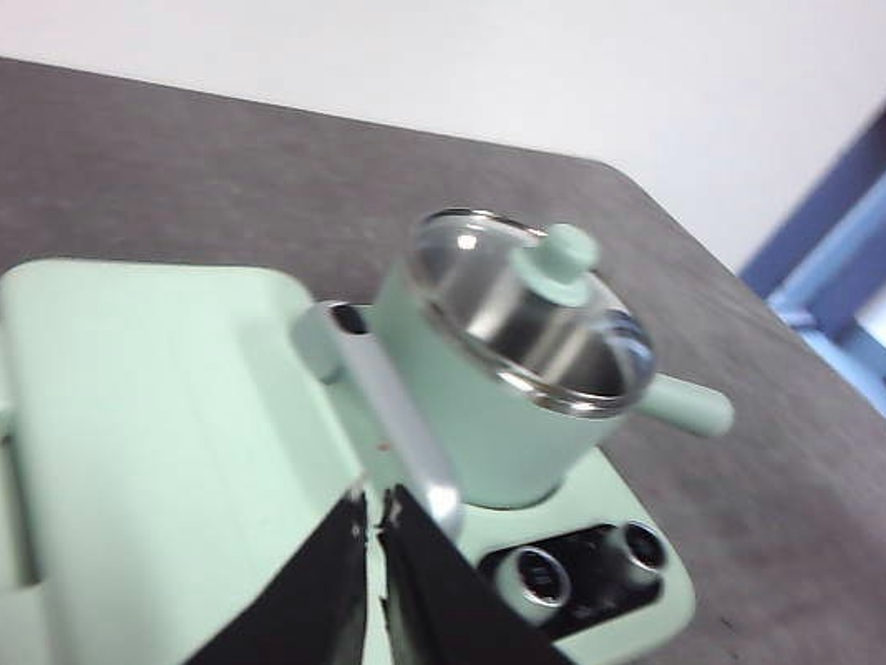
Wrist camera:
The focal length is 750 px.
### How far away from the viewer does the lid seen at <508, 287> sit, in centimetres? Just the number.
41

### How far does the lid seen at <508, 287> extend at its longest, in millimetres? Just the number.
150

